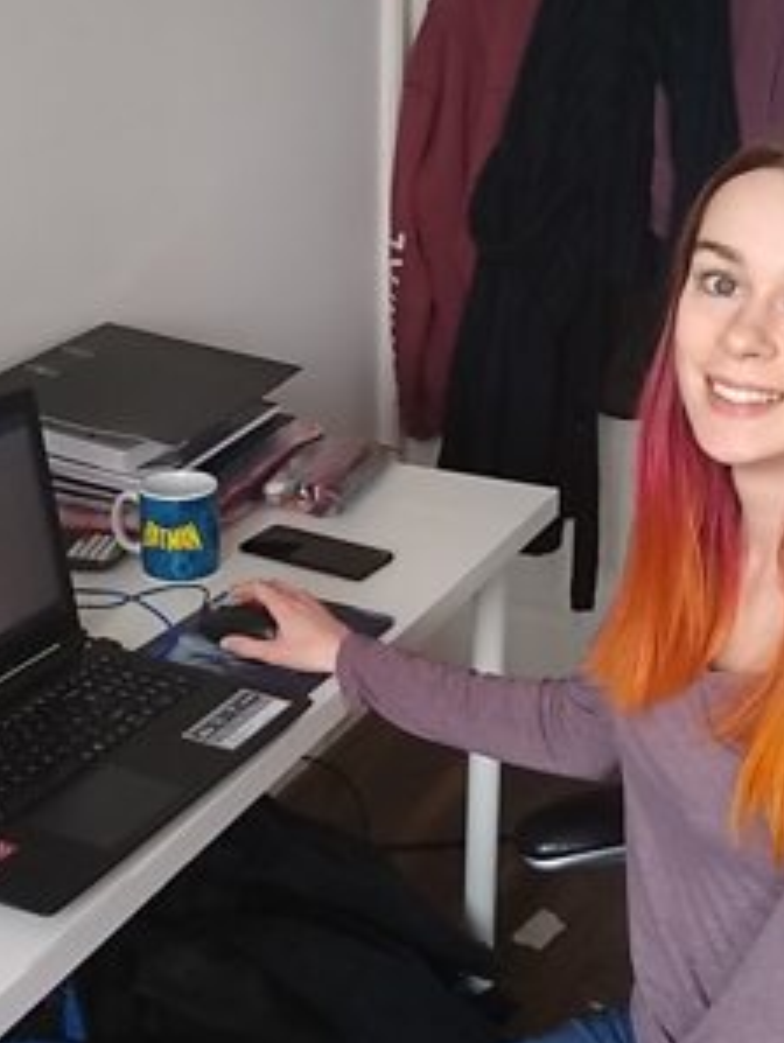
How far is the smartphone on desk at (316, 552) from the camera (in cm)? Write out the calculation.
Edges: (249, 536), (381, 569)
Actual size: about 14.4 cm
Size in pixels = sqrt((381 - 249)^2 + (569 - 536)^2) = 136 px
Focal length: about 1740 px
Depth = focal length * actual size / size in pixels = 1740 * 14.4 / 136 = 184.2 cm
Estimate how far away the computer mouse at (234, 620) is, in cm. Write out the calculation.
Edges: (193, 625), (272, 617)
Actual size: about 7.5 cm
Size in pixels = sqrt((272 - 193)^2 + (625 - 617)^2) = 79 px
Depth = focal length * actual size / size in pixels = 1740 * 7.5 / 79 = 165.2 cm
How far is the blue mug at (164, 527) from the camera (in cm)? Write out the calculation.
Edges: (164, 468), (164, 584)
Actual size: about 11.7 cm
Size in pixels = 584 - 468 = 116 px
Depth = focal length * actual size / size in pixels = 1740 * 11.7 / 116 = 175.5 cm
